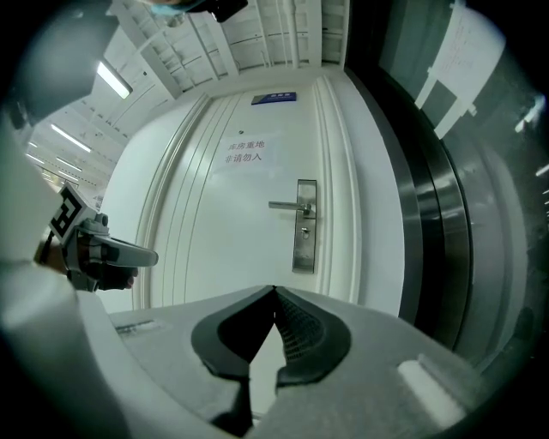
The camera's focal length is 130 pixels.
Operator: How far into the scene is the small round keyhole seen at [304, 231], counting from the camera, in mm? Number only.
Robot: 428
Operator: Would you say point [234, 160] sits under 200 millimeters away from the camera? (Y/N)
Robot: N
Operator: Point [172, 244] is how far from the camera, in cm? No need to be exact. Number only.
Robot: 52
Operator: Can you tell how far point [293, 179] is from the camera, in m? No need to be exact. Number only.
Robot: 0.49
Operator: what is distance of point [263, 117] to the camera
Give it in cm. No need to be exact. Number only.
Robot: 62
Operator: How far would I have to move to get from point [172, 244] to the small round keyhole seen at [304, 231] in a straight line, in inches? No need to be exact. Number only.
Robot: 23
